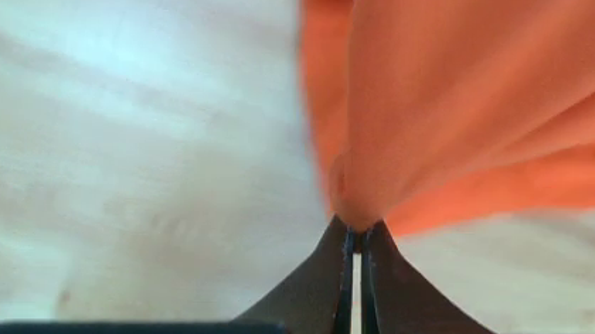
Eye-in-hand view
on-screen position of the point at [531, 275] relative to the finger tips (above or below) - below
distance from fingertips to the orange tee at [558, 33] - 19.9 cm
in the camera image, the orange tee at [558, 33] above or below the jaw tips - above
